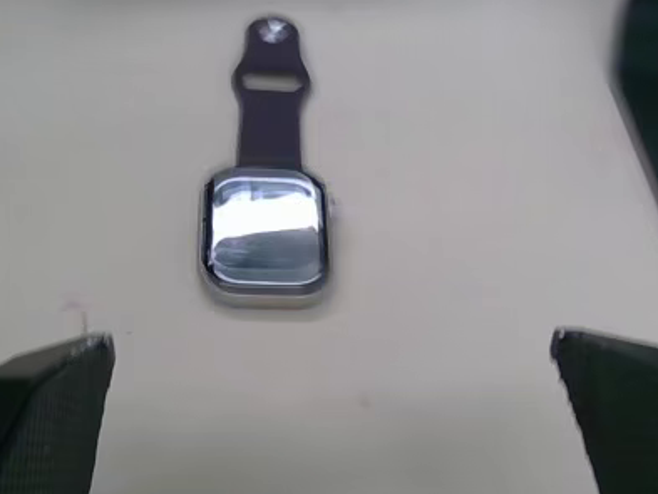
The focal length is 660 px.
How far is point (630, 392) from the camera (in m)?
0.083
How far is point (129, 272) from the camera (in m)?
0.161
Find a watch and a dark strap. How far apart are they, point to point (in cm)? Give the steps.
Watch: at (265, 258), depth: about 16.3 cm
Dark strap: at (270, 79), depth: about 21.0 cm
Offset in the image plane: about 5.9 cm
Depth offset = 21.0 - 16.3 = 4.7 cm
Straight-line distance = sqrt(offset in the image plane^2 + depth offset^2) = sqrt(5.9^2 + 4.7^2) = 7.5 cm
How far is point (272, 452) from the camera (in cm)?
13.3
